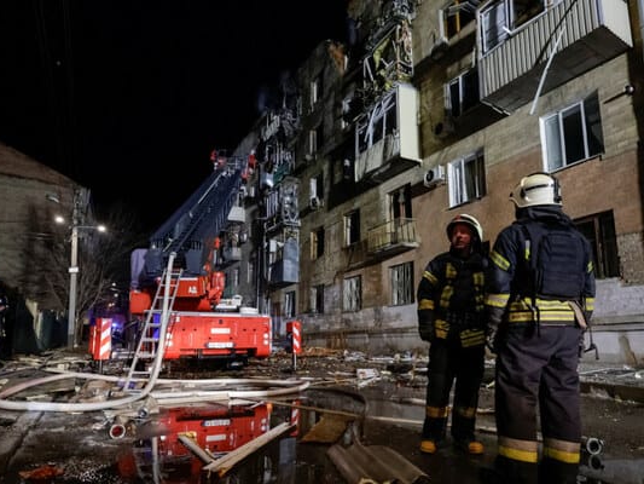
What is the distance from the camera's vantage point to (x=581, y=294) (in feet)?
10.3

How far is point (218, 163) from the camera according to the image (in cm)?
3711

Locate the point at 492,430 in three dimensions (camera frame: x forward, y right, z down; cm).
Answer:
(425, 162, 178)

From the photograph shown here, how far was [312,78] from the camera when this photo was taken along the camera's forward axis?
83.6 feet

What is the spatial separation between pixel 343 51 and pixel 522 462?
2386 cm

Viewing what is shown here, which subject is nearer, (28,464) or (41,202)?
(28,464)

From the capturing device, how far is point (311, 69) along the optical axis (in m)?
25.7

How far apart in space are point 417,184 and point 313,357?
23.6ft

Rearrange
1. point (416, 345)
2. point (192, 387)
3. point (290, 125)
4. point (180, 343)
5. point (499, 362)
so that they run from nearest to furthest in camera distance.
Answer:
1. point (499, 362)
2. point (192, 387)
3. point (180, 343)
4. point (416, 345)
5. point (290, 125)

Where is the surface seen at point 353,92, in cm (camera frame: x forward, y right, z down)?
(2137, 149, -697)

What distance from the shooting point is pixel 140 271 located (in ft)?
92.7

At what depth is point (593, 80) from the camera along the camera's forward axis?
10.6 meters

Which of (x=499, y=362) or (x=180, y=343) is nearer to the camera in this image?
(x=499, y=362)

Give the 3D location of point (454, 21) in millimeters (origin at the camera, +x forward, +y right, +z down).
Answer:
(15496, 4579, -7587)

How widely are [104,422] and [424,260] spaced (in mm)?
12072

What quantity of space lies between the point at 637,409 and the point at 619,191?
601 centimetres

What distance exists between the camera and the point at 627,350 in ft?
29.7

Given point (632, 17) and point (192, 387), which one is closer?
point (192, 387)

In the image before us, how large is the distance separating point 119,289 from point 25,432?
32.3 metres

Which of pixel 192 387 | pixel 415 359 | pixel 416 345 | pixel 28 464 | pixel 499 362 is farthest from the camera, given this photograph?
pixel 416 345

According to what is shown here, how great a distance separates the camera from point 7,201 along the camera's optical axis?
30.8 m

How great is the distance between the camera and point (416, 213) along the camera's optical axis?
53.3ft

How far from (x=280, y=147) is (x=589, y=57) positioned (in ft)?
65.8
